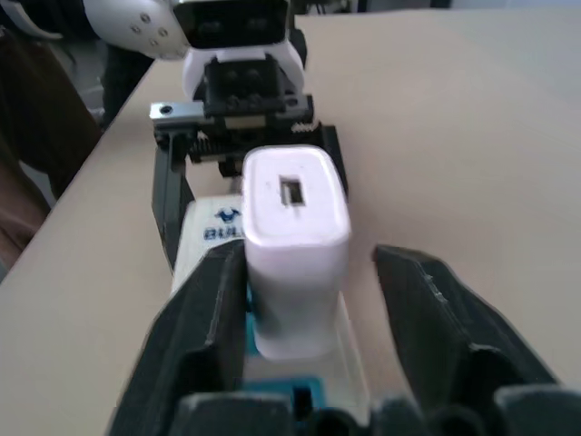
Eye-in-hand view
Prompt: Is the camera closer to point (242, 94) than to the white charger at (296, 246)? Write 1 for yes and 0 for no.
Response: 0

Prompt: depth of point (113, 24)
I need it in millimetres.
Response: 225mm

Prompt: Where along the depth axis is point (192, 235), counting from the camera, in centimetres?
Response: 14.5cm

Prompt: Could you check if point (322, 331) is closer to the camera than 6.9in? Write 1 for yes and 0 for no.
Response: 1

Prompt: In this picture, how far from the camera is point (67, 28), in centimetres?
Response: 23.6cm

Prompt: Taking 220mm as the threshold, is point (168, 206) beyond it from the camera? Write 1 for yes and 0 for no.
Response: 0

